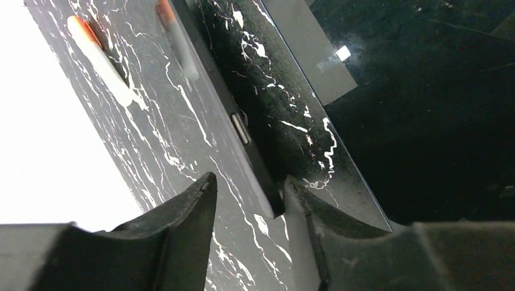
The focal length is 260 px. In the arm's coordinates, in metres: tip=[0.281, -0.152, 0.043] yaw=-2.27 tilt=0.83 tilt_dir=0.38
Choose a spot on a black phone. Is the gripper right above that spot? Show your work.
Black phone: pixel (257, 162)
Where the gripper would land: (277, 161)
Offset right in the picture ≈ 0.005 m, after correcting for the viewing angle (in raw pixels, the point is left of the landing spot)
Offset up in the picture ≈ 0.014 m
Picture right, in the arm's axes = (cos(yaw), sin(yaw)) = (cos(-2.27), sin(-2.27)) = (-0.644, -0.765)
Picture up, in the arm's axes = (-sin(yaw), cos(yaw)) = (0.765, -0.644)
Move = offset right · picture right + offset up · picture up = 0.005 · (-0.644, -0.765) + 0.014 · (0.765, -0.644) = (0.007, -0.013) m
Target = tip + move = (0.281, -0.152) + (0.007, -0.013) = (0.288, -0.165) m
Distance to move = √(0.007² + (-0.013)²) = 0.015 m
Lined up (within 0.02 m)? 0.015 < 0.02, so yes
